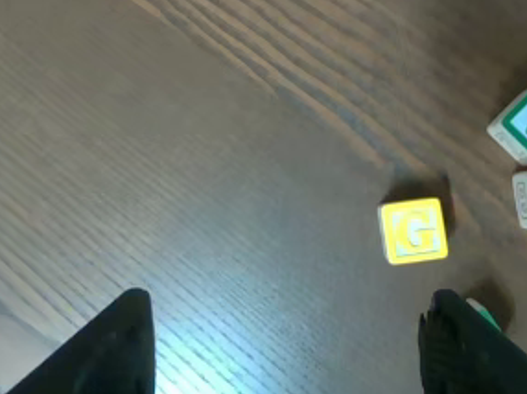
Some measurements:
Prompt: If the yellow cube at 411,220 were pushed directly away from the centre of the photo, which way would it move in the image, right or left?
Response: right

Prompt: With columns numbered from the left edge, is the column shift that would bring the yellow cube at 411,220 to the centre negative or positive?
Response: negative

